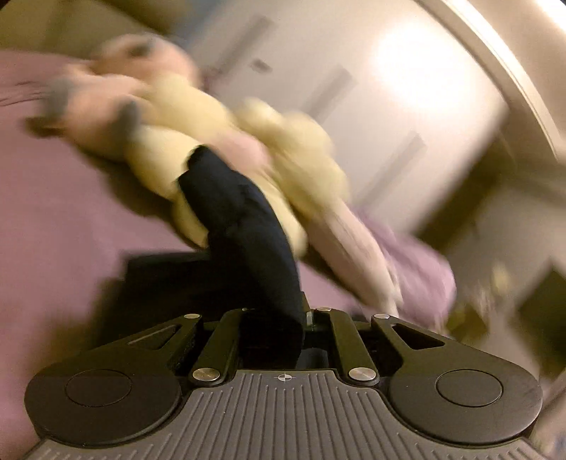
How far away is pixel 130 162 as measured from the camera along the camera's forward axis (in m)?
0.396

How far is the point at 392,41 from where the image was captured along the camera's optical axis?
1.617 metres

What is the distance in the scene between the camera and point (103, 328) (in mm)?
216

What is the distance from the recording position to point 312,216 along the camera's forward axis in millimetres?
627

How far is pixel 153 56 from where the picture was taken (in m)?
0.475

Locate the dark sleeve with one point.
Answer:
(244, 219)

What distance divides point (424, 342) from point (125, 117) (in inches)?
19.55

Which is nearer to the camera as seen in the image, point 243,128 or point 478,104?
point 243,128

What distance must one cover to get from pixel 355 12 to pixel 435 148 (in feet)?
4.411

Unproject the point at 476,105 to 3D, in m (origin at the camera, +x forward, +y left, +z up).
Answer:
(1.702, -1.728, 1.140)

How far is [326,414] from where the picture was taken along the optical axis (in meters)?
0.047

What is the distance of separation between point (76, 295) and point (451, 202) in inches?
168.37

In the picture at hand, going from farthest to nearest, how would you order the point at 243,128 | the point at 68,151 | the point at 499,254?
the point at 499,254 > the point at 243,128 > the point at 68,151

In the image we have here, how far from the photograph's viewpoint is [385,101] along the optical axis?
1826 mm

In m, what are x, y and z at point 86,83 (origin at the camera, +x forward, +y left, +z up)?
(0.383, 0.428, 0.324)

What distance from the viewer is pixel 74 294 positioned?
21.5 centimetres

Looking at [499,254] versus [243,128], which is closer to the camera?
[243,128]

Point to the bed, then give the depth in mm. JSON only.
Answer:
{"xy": [63, 212], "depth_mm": 274}

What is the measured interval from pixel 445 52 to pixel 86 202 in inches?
102.50
